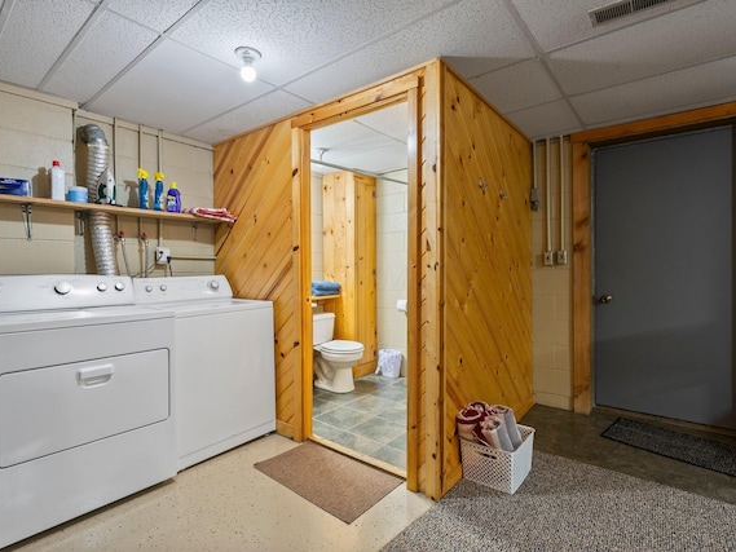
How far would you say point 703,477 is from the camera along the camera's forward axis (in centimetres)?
215

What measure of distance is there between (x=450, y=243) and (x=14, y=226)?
2.42 metres

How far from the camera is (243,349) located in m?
2.56

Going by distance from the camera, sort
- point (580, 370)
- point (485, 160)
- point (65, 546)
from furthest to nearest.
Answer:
point (580, 370)
point (485, 160)
point (65, 546)

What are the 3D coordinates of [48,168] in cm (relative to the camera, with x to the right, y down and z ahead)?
(-187, -63, 232)

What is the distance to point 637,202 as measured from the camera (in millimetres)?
2961

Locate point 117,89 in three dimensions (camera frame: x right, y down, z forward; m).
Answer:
(-1.42, -1.05, 2.24)

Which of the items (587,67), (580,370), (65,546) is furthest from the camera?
(580,370)

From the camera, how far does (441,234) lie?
6.36ft

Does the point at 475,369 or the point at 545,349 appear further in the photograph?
the point at 545,349

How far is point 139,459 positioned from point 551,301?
2972 millimetres

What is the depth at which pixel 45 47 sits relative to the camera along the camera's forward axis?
1.81 metres

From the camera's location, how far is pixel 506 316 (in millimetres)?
2797

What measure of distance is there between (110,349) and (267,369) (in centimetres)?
103

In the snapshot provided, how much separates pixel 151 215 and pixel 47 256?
63cm

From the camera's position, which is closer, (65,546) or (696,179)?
(65,546)

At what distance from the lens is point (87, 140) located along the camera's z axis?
245 cm

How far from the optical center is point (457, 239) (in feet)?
6.93

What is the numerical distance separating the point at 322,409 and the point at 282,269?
4.13 feet

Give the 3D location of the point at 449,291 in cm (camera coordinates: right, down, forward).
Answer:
(41, 8, 204)

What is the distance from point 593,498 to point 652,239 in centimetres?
190

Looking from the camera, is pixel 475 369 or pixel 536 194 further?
pixel 536 194

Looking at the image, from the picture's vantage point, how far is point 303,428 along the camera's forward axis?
2610mm
